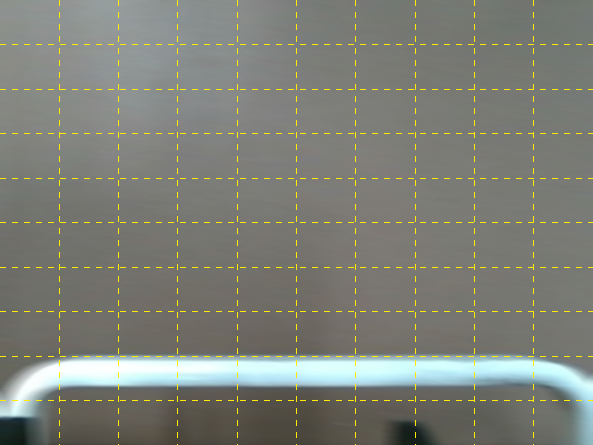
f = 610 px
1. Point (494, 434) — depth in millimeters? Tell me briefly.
316 millimetres.
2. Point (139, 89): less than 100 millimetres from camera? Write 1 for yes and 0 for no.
0
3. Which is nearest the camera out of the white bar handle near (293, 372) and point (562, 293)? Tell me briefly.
The white bar handle near (293, 372) is the nearer one.
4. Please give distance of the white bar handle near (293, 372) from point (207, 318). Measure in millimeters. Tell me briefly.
roughly 122 millimetres
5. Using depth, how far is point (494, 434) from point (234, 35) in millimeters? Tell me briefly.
It comes to 246 millimetres.
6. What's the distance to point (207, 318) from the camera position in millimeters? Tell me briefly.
I'd estimate 310 millimetres.
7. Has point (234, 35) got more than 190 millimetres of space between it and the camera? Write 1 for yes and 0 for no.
1
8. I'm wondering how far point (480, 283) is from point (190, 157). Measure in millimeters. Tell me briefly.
It's about 162 millimetres.
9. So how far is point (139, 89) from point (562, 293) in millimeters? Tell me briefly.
Straight line: 242 millimetres.
